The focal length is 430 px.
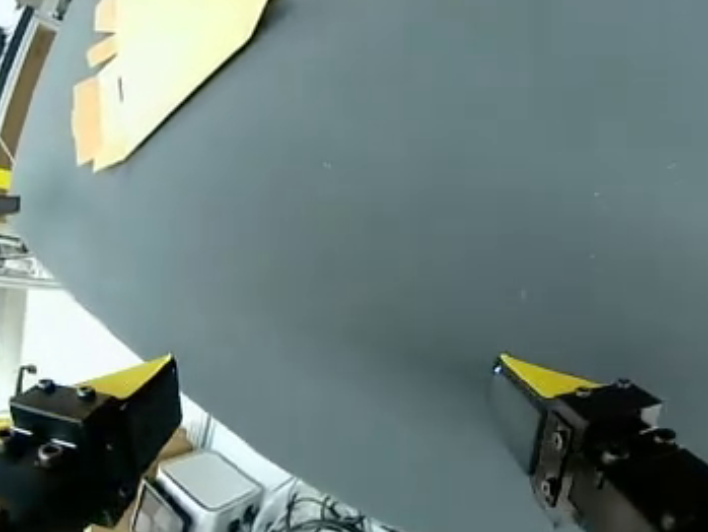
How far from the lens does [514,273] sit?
0.226 meters

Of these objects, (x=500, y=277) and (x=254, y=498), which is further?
(x=254, y=498)

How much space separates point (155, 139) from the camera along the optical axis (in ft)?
1.249

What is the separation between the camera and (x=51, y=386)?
78 mm

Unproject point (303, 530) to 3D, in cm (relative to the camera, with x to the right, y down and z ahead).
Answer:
(-12.5, 70.6, 97.1)

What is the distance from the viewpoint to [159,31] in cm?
40.2

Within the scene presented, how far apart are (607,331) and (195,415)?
1.337 m

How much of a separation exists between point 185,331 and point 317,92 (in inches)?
8.69

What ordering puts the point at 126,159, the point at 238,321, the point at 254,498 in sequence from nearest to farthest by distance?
the point at 238,321 < the point at 126,159 < the point at 254,498

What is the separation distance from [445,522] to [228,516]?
96.9 cm

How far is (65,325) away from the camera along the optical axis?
6.111 feet

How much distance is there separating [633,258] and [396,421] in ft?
0.546

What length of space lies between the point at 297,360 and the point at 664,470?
25.1cm

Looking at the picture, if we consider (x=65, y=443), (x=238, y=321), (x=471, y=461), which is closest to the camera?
(x=65, y=443)

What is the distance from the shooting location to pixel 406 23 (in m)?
0.264

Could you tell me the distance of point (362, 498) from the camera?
257mm

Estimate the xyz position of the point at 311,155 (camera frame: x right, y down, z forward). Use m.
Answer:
(-0.030, -0.077, 0.292)

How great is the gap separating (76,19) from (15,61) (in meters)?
0.751

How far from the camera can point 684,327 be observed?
179 millimetres

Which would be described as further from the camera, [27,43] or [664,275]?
[27,43]

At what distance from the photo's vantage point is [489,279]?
0.232 metres

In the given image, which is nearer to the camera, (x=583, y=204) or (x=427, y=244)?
(x=583, y=204)

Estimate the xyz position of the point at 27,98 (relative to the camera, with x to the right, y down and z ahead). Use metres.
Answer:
(-1.217, -0.585, 1.154)
